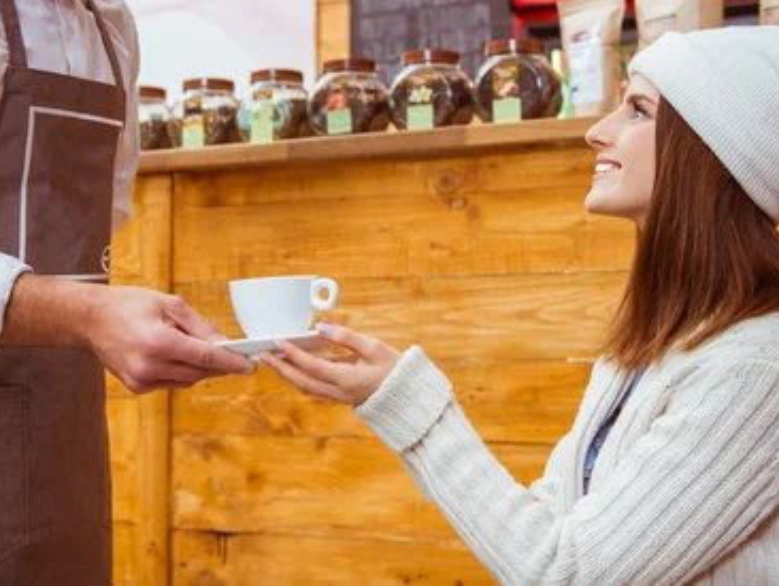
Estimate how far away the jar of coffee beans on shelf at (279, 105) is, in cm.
237.5
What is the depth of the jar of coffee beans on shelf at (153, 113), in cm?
252.7
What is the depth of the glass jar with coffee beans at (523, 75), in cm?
219.5
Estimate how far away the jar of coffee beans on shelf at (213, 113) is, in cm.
246.7
